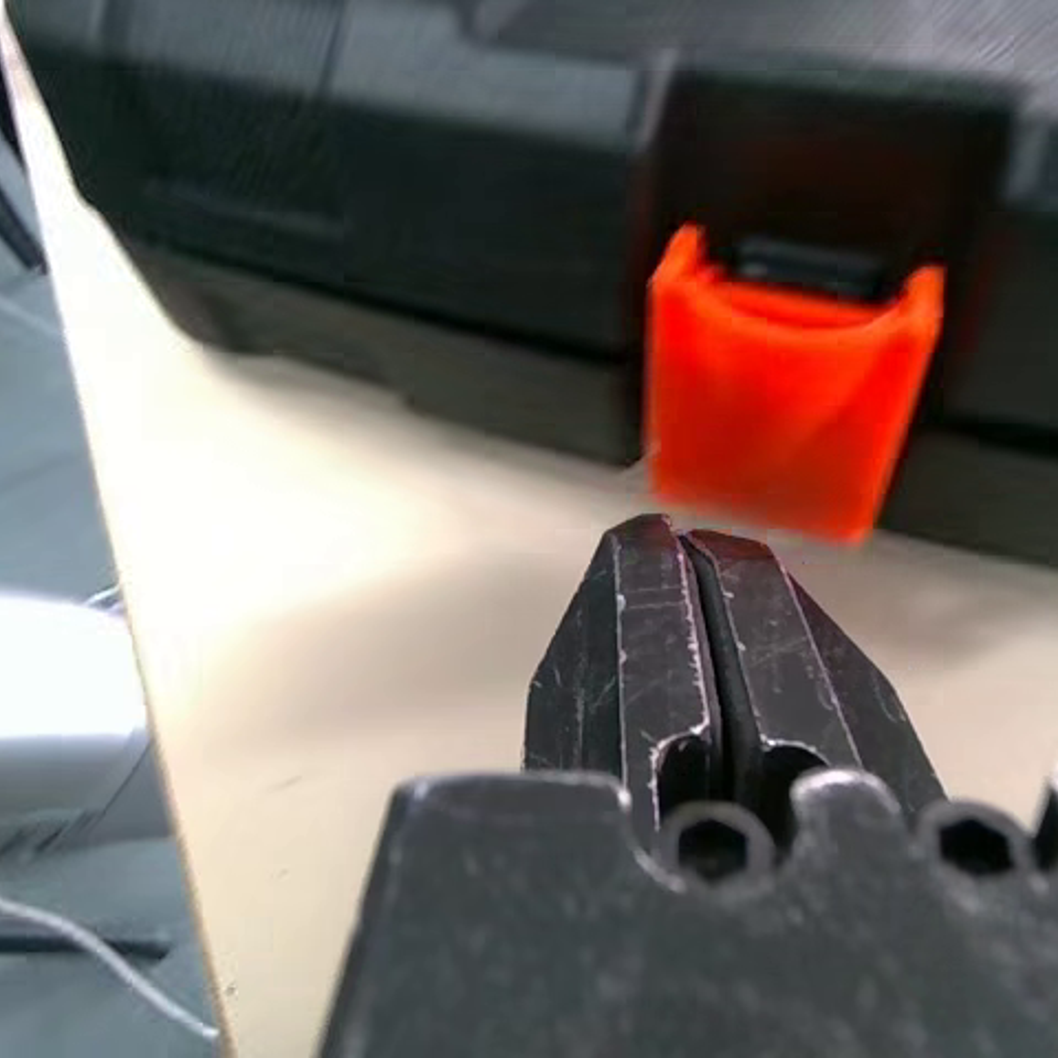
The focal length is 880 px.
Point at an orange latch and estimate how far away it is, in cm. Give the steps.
Pixel: (794, 375)
Opposite edges: (647, 363), (916, 408)
Apparent span = sqrt((916 - 647)**2 + (408 - 363)**2) = 273 px
Real span ~ 3.0 cm
Depth = focal length * real span / apparent span = 880 * 3.0 / 273 = 9.7 cm
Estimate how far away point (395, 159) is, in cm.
10.3
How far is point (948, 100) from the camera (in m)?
0.087
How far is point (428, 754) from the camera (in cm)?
11.1
